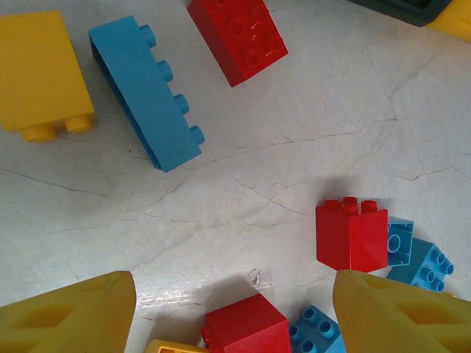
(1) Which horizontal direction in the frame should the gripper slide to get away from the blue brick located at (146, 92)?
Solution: right
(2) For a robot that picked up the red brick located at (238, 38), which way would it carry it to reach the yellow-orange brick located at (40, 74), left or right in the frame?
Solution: left
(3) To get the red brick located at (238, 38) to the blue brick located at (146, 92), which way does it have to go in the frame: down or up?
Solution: down
